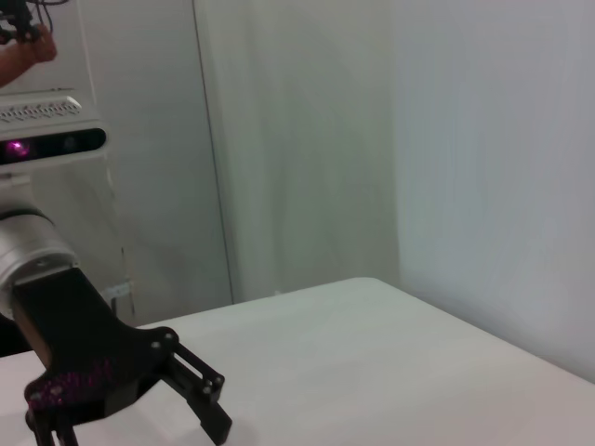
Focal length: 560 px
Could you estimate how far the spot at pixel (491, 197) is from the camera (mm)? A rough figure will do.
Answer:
642 mm from the camera.
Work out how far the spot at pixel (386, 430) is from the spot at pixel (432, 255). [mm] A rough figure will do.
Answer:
About 328 mm.
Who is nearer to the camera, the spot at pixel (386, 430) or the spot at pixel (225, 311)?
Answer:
Going with the spot at pixel (386, 430).
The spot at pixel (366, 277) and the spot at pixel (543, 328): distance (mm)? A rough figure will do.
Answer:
~365 mm
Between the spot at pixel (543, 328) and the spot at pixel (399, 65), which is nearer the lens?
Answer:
The spot at pixel (543, 328) sits closer.
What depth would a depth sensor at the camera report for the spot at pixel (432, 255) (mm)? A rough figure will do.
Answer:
Close to 761 mm.
